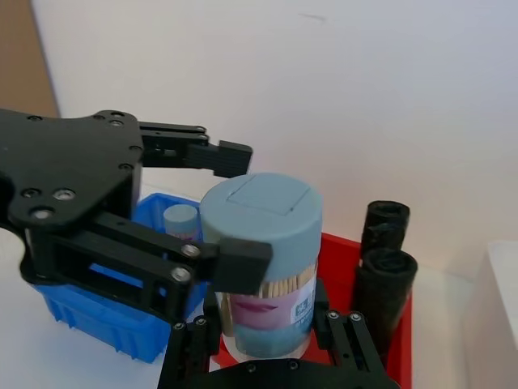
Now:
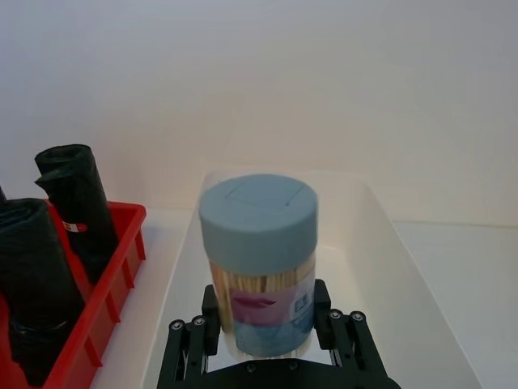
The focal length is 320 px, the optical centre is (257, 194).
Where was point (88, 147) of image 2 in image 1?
[407, 207]
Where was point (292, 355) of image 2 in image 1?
on the gripper
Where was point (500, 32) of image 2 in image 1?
out of view
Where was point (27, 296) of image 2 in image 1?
[377, 327]
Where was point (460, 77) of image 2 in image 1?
out of view
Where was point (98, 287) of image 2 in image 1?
[403, 331]
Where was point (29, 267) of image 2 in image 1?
[394, 306]
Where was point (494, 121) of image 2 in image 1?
out of view
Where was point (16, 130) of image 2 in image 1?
[293, 169]
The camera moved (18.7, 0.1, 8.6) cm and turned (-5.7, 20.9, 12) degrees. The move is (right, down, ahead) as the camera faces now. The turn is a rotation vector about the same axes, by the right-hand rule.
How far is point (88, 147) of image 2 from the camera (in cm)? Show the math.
In image 1: (407, 207)
Lens distortion: small
With the camera's turn undone = (407, 207) rotated by (5.7, -20.9, -12) degrees = (278, 158)
Disparity in x = 278 - 88 = 190 px
Pixels from centre = 278 - 257 = 21 px
Depth = (focal length * move right - pixels from centre * move ahead) / disparity = (320 * 18.7 - 21 * 8.6) / 190 = (5984 - 180.6) / 190 = 5803.4 / 190 = 30.5 cm
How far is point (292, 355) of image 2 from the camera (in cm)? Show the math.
In image 1: it moves with the camera, so can't triangulate
Depth by eye ~ 13.8 cm
